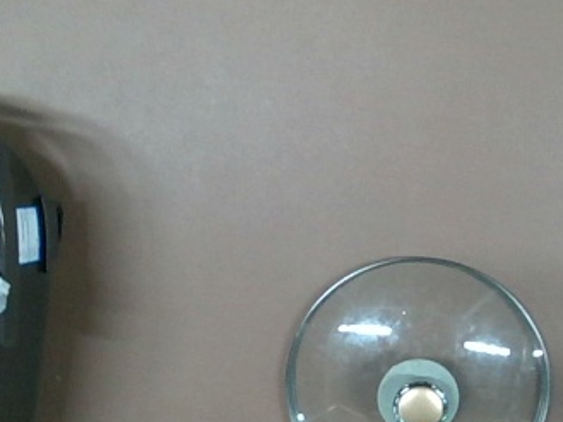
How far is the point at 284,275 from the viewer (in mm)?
613

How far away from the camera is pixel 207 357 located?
0.626m

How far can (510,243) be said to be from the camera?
584mm

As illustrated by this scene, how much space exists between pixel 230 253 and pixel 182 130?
12.1 cm

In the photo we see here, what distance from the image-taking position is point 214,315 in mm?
624

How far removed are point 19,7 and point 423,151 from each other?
0.393 metres

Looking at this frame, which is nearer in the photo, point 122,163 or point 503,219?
point 503,219

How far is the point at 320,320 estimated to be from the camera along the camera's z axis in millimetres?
609

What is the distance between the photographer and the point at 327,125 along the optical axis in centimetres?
60.4

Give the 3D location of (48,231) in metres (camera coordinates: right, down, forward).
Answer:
(-0.197, 0.018, 0.582)

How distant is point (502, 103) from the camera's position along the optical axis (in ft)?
1.910

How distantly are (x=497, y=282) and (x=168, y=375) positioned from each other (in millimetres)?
319

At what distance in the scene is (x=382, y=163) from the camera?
0.598 metres

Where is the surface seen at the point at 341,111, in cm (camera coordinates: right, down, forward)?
(5.5, -8.9, 60.2)

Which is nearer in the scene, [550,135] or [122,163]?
[550,135]

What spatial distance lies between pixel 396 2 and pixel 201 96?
0.637 feet

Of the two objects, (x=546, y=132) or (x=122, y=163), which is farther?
(x=122, y=163)

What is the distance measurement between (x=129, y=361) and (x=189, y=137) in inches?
8.64

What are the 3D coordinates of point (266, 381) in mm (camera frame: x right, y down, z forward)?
(-14, 161, 618)

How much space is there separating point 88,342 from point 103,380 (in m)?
0.039

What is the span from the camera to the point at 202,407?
24.71 inches
